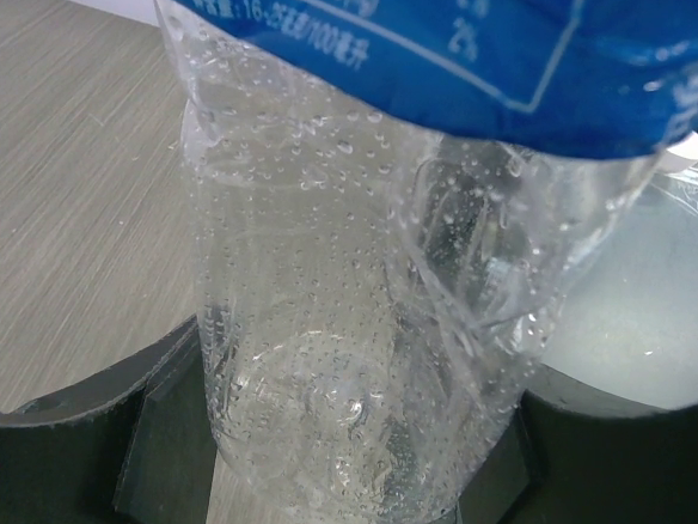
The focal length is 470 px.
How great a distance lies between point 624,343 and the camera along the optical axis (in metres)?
0.505

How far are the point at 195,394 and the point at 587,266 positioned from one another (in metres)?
0.566

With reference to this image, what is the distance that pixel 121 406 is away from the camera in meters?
0.073

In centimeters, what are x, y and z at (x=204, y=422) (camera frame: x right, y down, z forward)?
(-3.5, 4.0, 11.5)

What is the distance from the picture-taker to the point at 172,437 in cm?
9.3

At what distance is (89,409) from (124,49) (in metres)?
0.709

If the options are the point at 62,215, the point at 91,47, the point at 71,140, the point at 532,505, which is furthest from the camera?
the point at 91,47

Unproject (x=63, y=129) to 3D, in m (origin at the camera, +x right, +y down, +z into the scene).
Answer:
(-0.320, -0.149, 0.519)

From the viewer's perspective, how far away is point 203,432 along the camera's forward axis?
0.374 ft

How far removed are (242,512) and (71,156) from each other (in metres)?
0.404

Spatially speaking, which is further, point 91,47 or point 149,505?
point 91,47

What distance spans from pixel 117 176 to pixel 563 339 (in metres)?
0.501

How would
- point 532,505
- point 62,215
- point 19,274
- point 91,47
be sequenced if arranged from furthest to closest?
point 91,47, point 62,215, point 19,274, point 532,505

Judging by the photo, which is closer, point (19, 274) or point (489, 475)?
point (489, 475)

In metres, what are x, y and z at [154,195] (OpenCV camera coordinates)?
(-0.204, -0.070, 0.490)

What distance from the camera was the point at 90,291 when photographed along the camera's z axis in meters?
0.406

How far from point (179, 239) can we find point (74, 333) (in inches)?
5.08

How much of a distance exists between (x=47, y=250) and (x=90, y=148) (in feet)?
0.479

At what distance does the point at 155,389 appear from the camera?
0.088m

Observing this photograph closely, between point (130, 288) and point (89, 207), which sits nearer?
point (130, 288)

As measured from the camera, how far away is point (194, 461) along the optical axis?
0.349 ft

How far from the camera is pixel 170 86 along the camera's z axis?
612 mm

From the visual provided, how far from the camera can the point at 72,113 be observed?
0.538m
